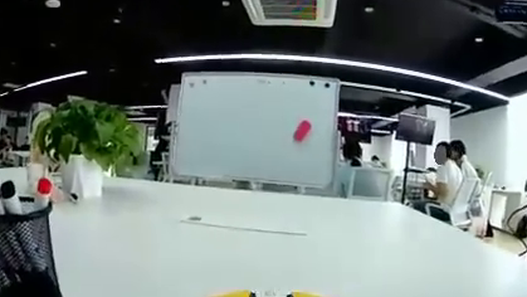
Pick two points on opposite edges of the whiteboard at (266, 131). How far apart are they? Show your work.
Actual span ≈ 93.8 cm
Endpoints: (171, 125), (338, 136)
Span in pixels = sqrt((338 - 171)^2 + (136 - 125)^2) = 167 px
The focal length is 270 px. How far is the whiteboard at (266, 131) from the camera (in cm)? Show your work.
Depth = focal length * actual span / span in pixels = 270 * 93.8 / 167 = 151.7 cm
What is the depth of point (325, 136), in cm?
135.9
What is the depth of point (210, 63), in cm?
447.4
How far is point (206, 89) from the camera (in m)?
1.44
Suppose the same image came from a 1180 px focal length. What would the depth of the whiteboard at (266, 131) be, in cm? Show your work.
Depth = focal length * actual span / span in pixels = 1180 * 93.8 / 167 = 662.8 cm
